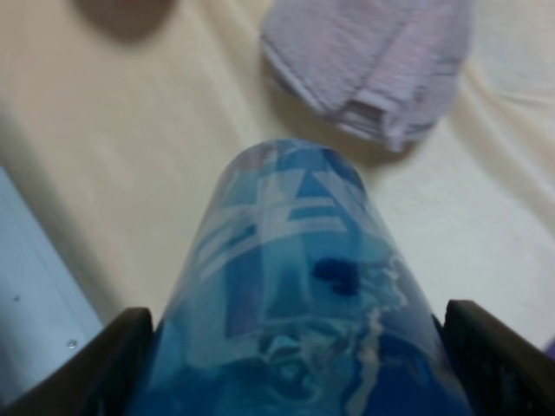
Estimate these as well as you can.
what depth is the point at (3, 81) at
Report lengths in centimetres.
approx. 30.6 cm
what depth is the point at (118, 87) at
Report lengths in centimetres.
approx. 30.8 cm
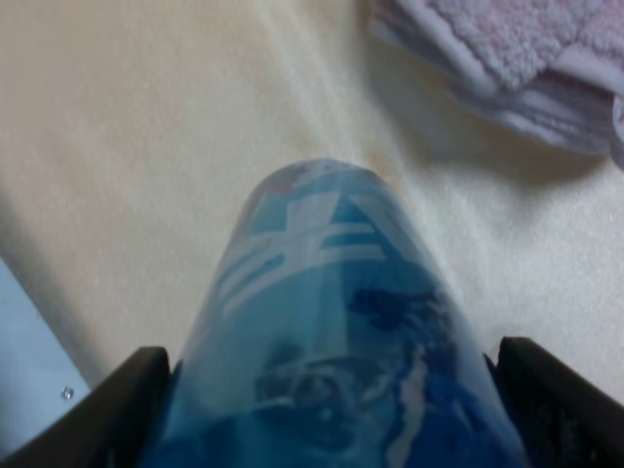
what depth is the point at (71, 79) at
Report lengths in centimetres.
approx. 20.9 cm
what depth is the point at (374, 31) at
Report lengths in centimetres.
approx. 17.0 cm
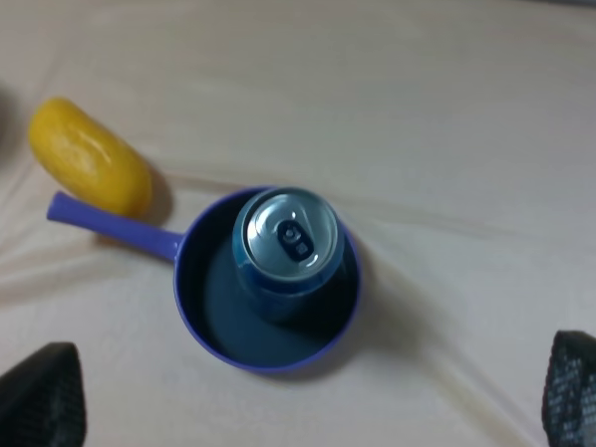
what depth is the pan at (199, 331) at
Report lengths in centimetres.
approx. 47.4 cm
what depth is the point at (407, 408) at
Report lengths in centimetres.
approx. 48.4 cm
